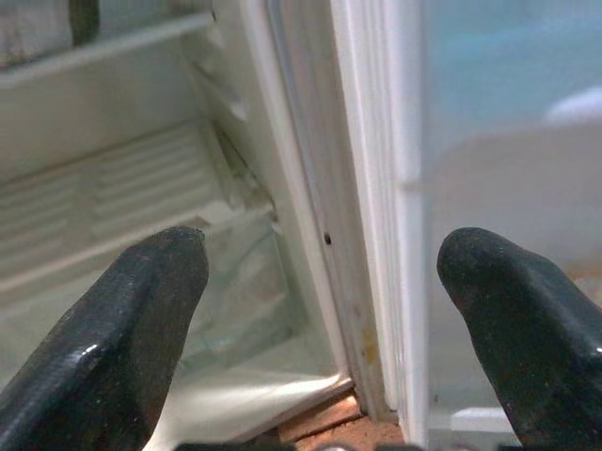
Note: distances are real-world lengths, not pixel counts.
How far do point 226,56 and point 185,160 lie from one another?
171 mm

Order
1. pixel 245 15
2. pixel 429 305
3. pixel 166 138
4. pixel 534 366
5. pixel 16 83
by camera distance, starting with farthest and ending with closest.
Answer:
pixel 166 138 → pixel 16 83 → pixel 245 15 → pixel 429 305 → pixel 534 366

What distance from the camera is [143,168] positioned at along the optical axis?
17.96 inches

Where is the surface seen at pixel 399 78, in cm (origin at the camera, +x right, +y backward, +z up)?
(3.1, -11.8, 4.6)

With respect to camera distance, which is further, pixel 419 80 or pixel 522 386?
pixel 419 80

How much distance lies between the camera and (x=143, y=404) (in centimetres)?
6.7

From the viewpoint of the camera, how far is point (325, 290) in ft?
1.222

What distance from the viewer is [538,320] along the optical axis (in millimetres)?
65

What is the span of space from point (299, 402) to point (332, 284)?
0.217 m

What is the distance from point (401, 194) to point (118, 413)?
11.9 centimetres

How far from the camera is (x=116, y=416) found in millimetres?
60

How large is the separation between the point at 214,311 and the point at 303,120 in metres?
0.299

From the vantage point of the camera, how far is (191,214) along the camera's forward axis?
0.372 m

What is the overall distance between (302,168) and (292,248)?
14.7 cm

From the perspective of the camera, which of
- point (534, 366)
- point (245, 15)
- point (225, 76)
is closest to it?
point (534, 366)

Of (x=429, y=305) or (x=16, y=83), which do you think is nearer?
(x=429, y=305)

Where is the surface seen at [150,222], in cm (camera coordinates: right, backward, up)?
(-14.5, -37.0, 0.5)

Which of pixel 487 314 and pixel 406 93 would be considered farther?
pixel 406 93

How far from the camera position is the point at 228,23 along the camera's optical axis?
26.7 centimetres

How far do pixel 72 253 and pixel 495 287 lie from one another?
379mm

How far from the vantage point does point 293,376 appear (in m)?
0.499

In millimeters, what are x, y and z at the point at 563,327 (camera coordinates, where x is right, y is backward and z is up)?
(42, -60, -16)

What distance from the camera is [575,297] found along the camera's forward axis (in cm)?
6.4
